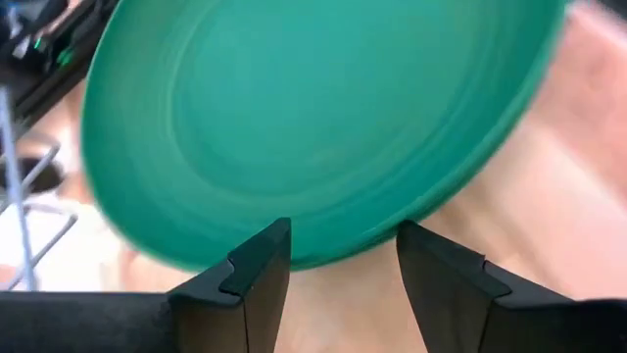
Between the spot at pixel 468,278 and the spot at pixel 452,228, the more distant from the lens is the spot at pixel 452,228.
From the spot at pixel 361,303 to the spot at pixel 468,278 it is 9.8 cm.
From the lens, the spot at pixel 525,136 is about 14.4 cm away.
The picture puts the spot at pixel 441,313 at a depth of 7.7 cm.
